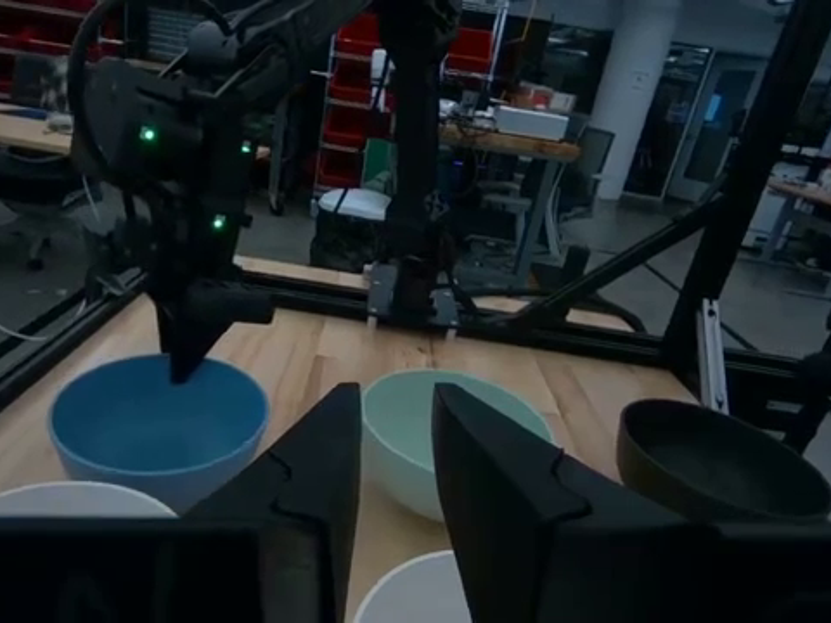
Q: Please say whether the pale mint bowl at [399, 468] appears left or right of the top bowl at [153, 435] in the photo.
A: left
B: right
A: B
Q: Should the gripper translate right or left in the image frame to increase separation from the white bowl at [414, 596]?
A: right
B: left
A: B
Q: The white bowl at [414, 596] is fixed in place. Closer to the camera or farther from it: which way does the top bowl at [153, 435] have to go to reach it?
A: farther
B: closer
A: B
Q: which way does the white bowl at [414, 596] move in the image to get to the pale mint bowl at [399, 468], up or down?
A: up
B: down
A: A
